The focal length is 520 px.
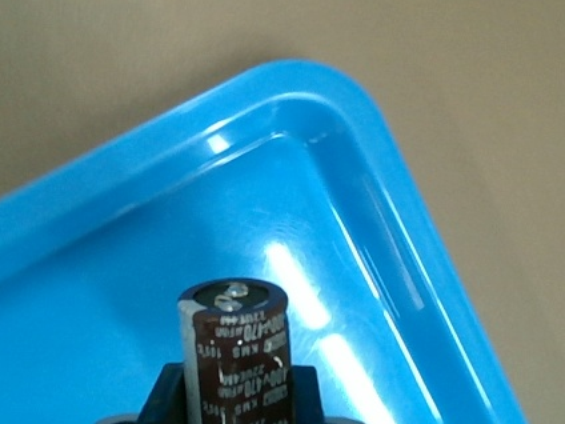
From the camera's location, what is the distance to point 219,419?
0.131 m

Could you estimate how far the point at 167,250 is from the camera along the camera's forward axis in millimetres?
205

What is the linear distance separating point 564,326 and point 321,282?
0.124 metres

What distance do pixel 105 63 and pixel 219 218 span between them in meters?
0.074

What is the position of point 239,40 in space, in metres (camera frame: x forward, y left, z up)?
(0.207, 0.017, 0.069)

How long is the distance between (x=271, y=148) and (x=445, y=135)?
0.078 metres

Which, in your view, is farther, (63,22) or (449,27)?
(449,27)

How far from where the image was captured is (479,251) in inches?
9.29

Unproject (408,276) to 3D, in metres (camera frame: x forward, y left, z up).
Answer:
(0.203, -0.049, -0.025)

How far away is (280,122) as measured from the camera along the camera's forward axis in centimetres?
19.8

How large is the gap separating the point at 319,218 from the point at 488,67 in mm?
101

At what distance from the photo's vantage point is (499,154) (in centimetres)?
23.4

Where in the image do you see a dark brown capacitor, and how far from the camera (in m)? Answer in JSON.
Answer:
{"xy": [236, 388], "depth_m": 0.129}

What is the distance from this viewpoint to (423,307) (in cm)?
20.4

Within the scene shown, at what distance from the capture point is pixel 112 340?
204 mm

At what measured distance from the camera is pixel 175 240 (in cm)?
20.6

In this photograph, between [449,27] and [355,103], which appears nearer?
[355,103]

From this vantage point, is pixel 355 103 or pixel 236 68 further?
pixel 236 68
